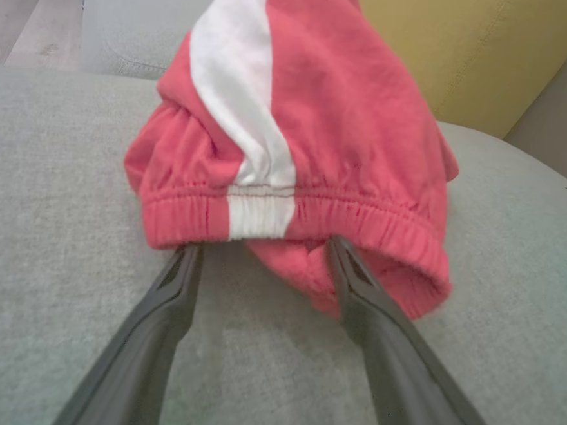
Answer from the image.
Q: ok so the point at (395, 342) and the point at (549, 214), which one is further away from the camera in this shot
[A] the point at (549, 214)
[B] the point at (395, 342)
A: A
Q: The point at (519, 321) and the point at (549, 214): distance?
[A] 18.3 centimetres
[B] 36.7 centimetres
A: A
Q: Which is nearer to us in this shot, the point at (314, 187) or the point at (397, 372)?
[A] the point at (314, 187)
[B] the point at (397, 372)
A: B
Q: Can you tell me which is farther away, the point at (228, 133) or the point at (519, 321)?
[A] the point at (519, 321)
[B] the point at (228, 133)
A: A
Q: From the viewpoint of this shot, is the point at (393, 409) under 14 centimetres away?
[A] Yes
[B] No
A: A
